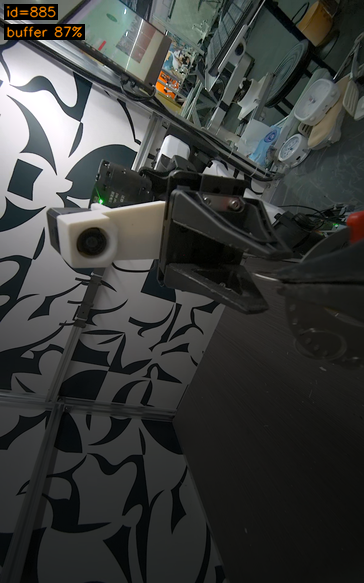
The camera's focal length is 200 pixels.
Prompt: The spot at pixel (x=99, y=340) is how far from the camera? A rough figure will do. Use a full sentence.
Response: The range from the camera to the spot at pixel (x=99, y=340) is 0.74 m.

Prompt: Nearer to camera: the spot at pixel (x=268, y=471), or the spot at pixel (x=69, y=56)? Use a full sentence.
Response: In the comparison between the spot at pixel (x=268, y=471) and the spot at pixel (x=69, y=56), the closer to the camera is the spot at pixel (x=268, y=471).

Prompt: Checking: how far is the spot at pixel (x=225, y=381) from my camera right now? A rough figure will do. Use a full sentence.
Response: The camera is separated from the spot at pixel (x=225, y=381) by 0.64 m.

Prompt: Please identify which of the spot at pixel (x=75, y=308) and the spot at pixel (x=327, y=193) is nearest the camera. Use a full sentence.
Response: When the spot at pixel (x=75, y=308) and the spot at pixel (x=327, y=193) are compared by distance to the camera, the closer is the spot at pixel (x=327, y=193).

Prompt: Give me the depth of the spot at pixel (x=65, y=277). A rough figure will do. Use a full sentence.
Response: The spot at pixel (x=65, y=277) lies at roughly 0.67 m from the camera.

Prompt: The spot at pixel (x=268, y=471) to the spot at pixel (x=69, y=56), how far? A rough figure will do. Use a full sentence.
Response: The 3D distance between the spot at pixel (x=268, y=471) and the spot at pixel (x=69, y=56) comes to 1.10 m.

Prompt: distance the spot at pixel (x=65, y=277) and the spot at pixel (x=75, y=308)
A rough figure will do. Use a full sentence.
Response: The spot at pixel (x=75, y=308) lies at a distance from the spot at pixel (x=65, y=277) of about 0.11 m.

